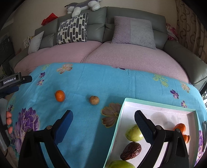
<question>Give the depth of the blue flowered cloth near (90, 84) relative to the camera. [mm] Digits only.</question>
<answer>260</answer>
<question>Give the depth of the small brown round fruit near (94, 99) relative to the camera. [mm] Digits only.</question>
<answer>198</answer>
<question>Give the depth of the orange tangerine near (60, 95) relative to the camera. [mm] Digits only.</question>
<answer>206</answer>
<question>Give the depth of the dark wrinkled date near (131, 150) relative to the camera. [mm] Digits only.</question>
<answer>101</answer>
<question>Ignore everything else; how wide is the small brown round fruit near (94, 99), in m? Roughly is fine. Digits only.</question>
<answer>0.03</answer>
